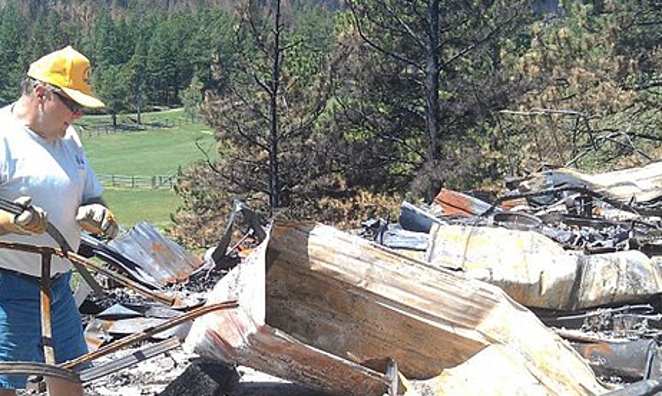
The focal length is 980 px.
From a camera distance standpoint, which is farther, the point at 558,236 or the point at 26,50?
the point at 26,50

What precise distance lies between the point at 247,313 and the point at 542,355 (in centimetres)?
137

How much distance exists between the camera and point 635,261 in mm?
6213

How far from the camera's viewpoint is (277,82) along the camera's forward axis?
2031 cm

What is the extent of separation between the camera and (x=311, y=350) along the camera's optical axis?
444 centimetres

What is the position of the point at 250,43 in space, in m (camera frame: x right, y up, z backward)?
(-1.85, 3.51, -22.54)

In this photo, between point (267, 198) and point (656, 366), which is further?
point (267, 198)

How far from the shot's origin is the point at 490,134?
21013mm

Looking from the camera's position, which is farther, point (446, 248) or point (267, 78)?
point (267, 78)

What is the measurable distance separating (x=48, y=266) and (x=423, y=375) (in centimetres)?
213

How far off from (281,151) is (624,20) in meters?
10.3

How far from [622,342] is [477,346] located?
0.99 m

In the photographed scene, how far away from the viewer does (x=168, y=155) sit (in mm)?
56605

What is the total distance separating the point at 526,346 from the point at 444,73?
16.3m

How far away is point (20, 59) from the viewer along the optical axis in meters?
68.7

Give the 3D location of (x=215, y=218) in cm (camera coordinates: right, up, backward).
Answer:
(-257, -46, -2188)

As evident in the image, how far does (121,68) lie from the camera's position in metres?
76.2

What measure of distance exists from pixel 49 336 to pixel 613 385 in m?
2.85

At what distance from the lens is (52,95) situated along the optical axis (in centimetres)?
337

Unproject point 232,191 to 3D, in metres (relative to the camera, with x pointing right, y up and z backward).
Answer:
(-2.10, 0.14, -21.05)

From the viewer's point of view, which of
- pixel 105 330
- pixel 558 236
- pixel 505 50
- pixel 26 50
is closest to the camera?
pixel 105 330

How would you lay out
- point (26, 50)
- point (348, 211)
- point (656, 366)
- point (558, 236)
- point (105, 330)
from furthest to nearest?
point (26, 50) > point (348, 211) > point (558, 236) > point (105, 330) > point (656, 366)

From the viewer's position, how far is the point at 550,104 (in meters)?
23.9
